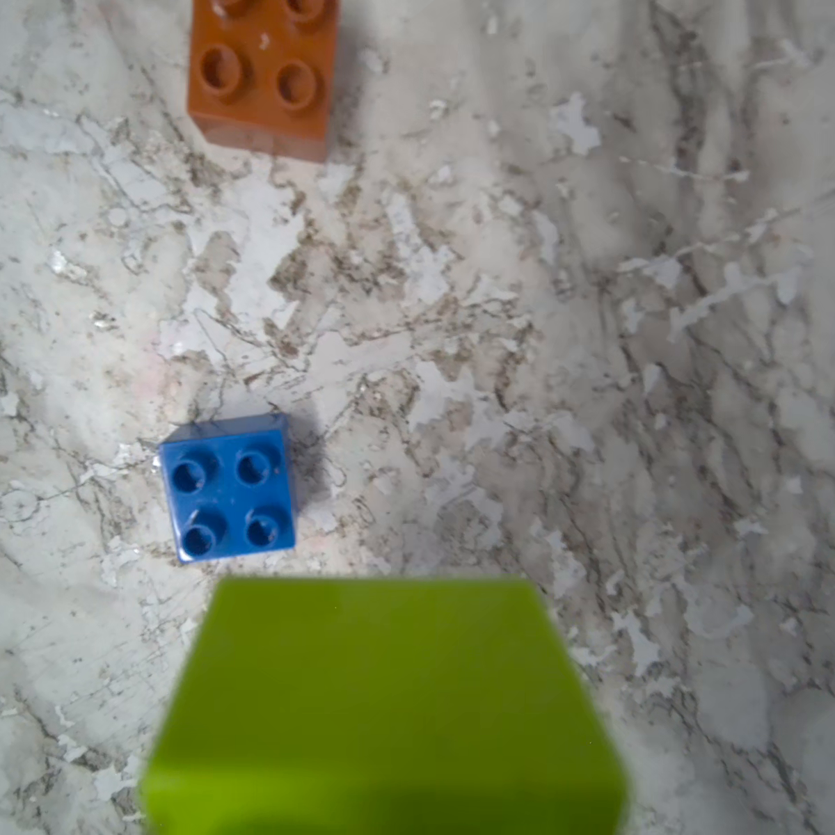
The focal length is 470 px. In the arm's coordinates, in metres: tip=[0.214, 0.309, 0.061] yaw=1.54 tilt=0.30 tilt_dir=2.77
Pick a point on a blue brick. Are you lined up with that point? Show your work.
Blue brick: pixel (227, 486)
Spot straight below the gripper: (335, 553)
Offset right in the picture: about -0.029 m
Offset up in the picture: about 0.028 m
Picture right, in the arm's axes = (cos(yaw), sin(yaw)) = (cos(1.54), sin(1.54)) = (0.031, 1.000)
Picture up, in the arm's axes = (-sin(yaw), cos(yaw)) = (-1.000, 0.031)
Move = offset right * picture right + offset up * picture up = -0.029 * (0.031, 1.000) + 0.028 * (-1.000, 0.031) = (-0.029, -0.028) m
New position = tip + move = (0.214, 0.309) + (-0.029, -0.028) = (0.185, 0.281) m
Distance to move = sqrt((-0.029)^2 + (-0.028)^2) = 0.040 m
Lined up (within 0.02 m)? 0.040 >= 0.02, so no
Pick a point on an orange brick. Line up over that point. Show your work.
Orange brick: pixel (266, 73)
Spot straight below the gripper: (335, 553)
Offset right in the picture: about -0.017 m
Offset up in the picture: about 0.119 m
Picture right, in the arm's axes = (cos(yaw), sin(yaw)) = (cos(1.54), sin(1.54)) = (0.031, 1.000)
Picture up, in the arm's axes = (-sin(yaw), cos(yaw)) = (-1.000, 0.031)
Move = offset right * picture right + offset up * picture up = -0.017 * (0.031, 1.000) + 0.119 * (-1.000, 0.031) = (-0.120, -0.013) m
New position = tip + move = (0.214, 0.309) + (-0.120, -0.013) = (0.094, 0.296) m
Distance to move = sqrt((-0.120)^2 + (-0.013)^2) = 0.121 m
Lined up before the move (within 0.02 m)? 0.121 >= 0.02, so no
